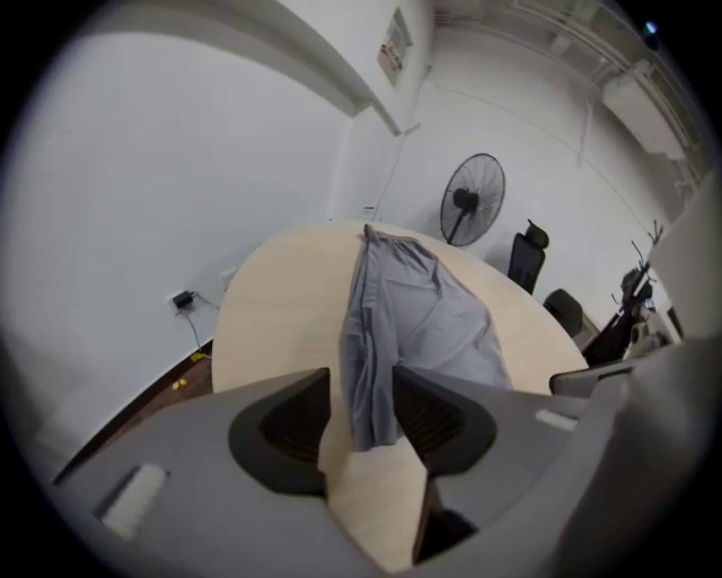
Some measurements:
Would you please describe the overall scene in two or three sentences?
A fisheye view looks past a gripper's dark jaws at a light wooden table with a piece of grey clothing laid on it. Behind the table are white walls, a black fan, a dark office chair and a coat rack with dark items hanging on it. Pipes and a white wall-mounted unit can be seen near the ceiling.

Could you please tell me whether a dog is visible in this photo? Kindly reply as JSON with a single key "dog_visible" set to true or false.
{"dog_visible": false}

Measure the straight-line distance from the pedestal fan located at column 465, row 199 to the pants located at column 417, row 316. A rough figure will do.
136cm.

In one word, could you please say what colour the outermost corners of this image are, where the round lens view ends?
Black

